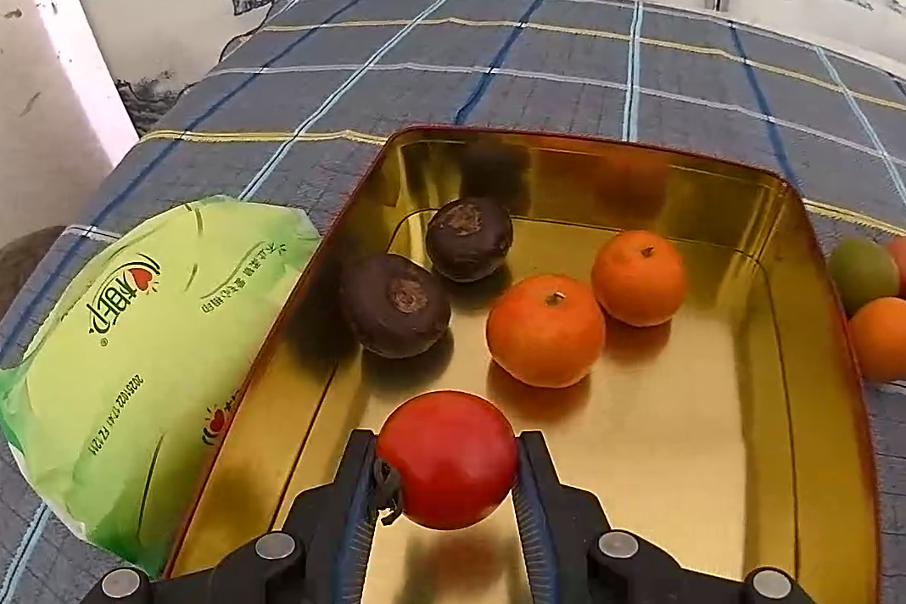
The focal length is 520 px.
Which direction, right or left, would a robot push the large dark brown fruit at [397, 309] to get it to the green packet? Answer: left
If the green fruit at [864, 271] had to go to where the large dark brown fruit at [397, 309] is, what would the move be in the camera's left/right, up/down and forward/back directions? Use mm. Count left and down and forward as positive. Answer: (+200, +17, +9)
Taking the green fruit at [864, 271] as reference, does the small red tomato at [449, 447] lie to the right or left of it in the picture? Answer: left
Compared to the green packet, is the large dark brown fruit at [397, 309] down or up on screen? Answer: up
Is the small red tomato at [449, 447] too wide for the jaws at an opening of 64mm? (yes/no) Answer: no
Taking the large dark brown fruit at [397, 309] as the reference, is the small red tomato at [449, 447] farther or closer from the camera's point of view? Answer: closer
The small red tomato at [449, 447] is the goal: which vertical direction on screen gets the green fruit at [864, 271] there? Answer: down
